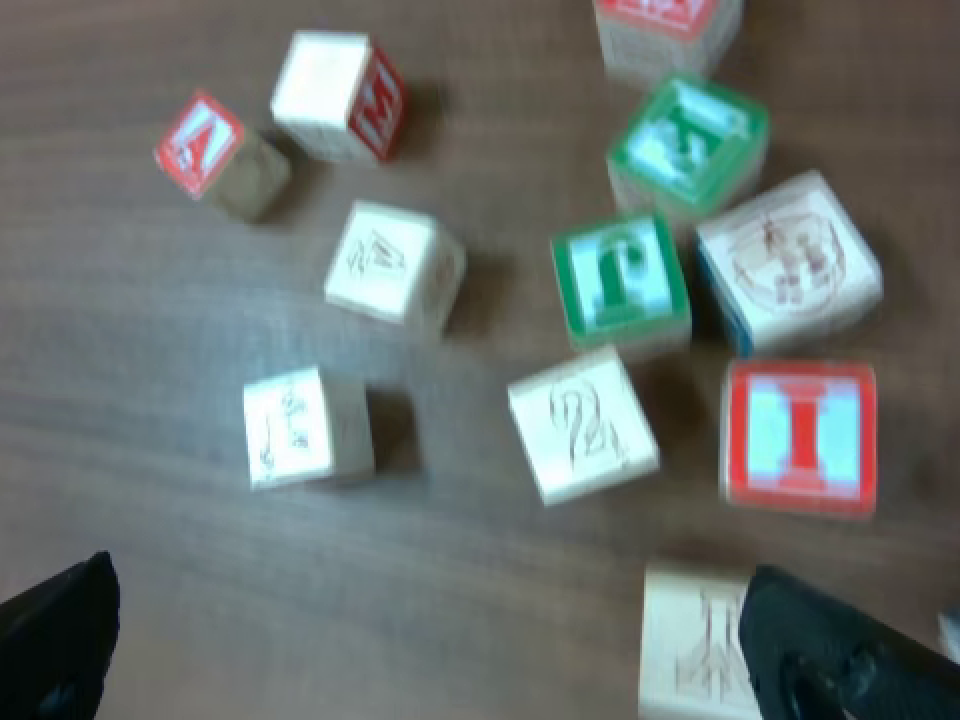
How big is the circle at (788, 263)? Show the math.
Actual size ≈ 2.4 cm
Edge pixels: (781, 218), (796, 315)
Size in the image = √((796 - 781)² + (315 - 218)²) = 98 px
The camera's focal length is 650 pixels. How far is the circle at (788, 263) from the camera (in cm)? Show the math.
Depth = focal length · actual size / size in the image = 650 · 2.4 / 98 = 15.9 cm
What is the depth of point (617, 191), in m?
0.19
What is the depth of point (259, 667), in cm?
21.5
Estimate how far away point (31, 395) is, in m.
0.28
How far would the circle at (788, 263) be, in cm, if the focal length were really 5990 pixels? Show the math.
Depth = focal length · actual size / size in the image = 5990 · 2.4 / 98 = 146.7 cm
